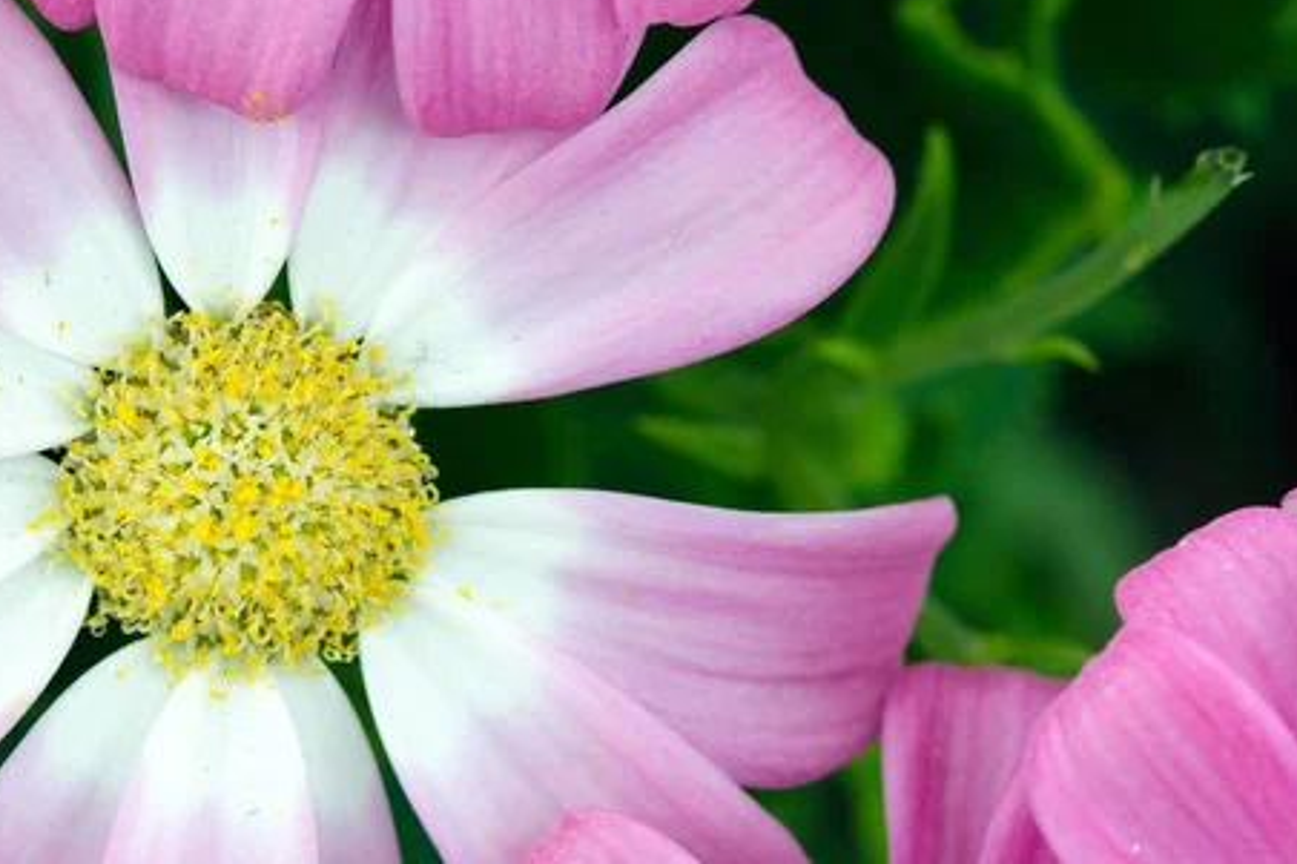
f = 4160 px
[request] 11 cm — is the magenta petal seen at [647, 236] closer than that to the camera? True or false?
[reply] false
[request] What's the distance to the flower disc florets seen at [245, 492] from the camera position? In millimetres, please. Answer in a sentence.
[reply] The flower disc florets seen at [245, 492] lies at roughly 167 mm from the camera.
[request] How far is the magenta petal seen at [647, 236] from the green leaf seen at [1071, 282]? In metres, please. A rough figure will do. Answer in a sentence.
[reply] The straight-line distance between the magenta petal seen at [647, 236] and the green leaf seen at [1071, 282] is 0.02 m.
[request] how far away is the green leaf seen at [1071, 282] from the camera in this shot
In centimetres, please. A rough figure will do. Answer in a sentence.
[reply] From where the picture was taken, the green leaf seen at [1071, 282] is about 17 cm away.
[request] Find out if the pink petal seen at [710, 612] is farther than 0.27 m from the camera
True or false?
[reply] false
